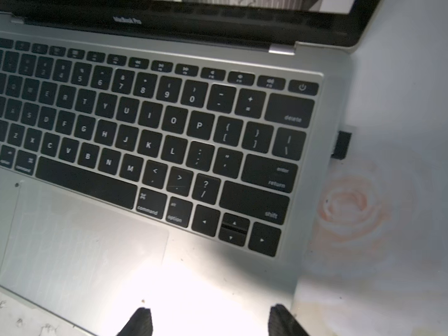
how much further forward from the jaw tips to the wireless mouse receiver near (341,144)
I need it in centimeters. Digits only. 6.2
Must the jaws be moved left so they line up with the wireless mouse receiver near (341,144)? no
